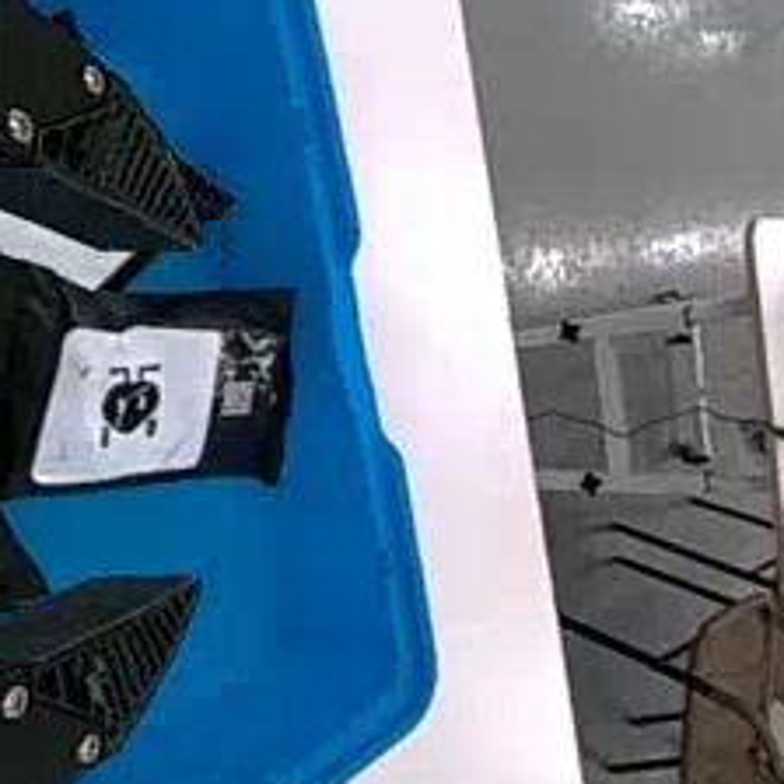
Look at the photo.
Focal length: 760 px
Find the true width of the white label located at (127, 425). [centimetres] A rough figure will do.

roughly 6 cm

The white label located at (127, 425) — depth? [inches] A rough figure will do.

roughly 11 in

